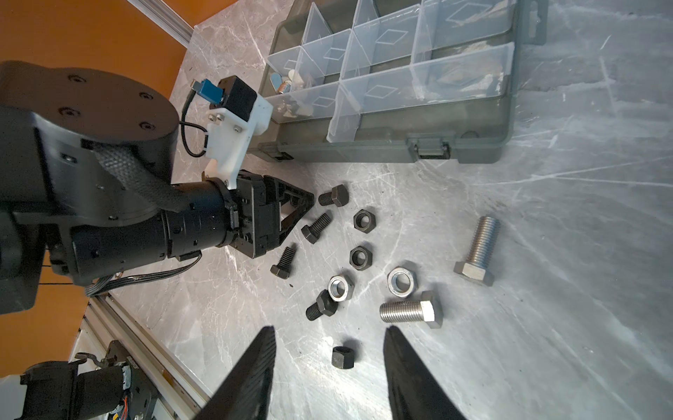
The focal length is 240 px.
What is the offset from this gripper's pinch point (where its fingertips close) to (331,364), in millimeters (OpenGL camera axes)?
(4, -89, -124)

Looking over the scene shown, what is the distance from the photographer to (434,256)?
0.213 meters

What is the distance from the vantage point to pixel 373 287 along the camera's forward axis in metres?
0.234

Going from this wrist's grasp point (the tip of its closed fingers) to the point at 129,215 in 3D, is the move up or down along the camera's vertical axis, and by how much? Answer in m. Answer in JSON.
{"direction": "up", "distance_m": 0.044}

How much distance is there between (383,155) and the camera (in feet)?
0.766

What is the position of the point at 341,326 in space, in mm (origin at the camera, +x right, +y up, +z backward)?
(13, -118, -242)

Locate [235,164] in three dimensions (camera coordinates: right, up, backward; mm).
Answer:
(-83, 33, -210)

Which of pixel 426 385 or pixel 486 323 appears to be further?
pixel 486 323

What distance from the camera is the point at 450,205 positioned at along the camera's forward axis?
0.709 ft

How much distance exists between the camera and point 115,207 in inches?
5.05

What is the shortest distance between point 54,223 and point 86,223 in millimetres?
20

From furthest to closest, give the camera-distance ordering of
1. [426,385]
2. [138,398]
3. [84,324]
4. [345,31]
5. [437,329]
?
[84,324] > [138,398] > [345,31] > [437,329] > [426,385]

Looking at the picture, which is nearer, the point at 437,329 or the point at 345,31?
the point at 437,329

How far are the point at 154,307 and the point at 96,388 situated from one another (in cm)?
12.1

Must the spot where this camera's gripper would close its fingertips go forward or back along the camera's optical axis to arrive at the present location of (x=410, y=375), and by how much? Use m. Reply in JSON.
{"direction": "back", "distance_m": 0.027}

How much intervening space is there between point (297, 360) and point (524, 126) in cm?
30.6

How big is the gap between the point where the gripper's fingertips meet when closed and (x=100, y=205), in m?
0.133

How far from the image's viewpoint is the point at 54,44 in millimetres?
517

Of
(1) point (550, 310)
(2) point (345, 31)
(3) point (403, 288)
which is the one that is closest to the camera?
(1) point (550, 310)

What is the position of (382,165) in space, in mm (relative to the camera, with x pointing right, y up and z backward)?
(60, 40, -262)

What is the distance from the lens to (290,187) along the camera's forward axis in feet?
0.793

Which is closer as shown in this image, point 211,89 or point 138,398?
point 211,89

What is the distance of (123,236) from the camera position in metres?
0.156

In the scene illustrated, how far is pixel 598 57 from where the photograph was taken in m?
0.187

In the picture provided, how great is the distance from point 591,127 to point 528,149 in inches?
1.54

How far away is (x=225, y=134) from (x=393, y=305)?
0.677 ft

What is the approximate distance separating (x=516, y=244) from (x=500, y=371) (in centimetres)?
8.9
